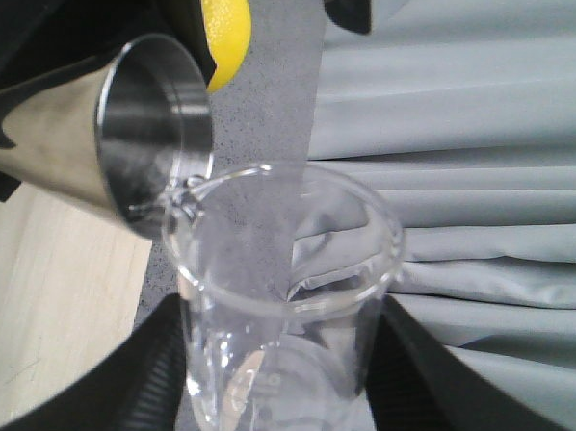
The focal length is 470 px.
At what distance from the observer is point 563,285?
519mm

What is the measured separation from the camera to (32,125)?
4.53 inches

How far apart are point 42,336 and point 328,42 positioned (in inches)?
25.30

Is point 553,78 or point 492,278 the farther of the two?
point 553,78

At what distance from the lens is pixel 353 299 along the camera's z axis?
0.307 feet

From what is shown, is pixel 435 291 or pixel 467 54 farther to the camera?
pixel 467 54

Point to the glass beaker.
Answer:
[280, 307]

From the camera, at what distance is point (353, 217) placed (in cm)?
13.6

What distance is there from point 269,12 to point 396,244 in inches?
11.93

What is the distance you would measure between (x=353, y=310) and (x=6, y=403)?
20.2cm

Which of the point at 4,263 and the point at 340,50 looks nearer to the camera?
the point at 4,263

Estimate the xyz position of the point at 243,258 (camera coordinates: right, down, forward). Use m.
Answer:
(-0.012, 0.012, 0.129)

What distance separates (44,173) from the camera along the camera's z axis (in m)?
0.12

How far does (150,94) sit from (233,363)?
0.07 meters

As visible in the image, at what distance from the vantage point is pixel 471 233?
1.840 feet

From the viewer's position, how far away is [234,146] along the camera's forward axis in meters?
0.47

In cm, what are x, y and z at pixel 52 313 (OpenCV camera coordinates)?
(-12.0, 5.0, 24.3)

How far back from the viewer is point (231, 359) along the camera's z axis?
10.2 centimetres
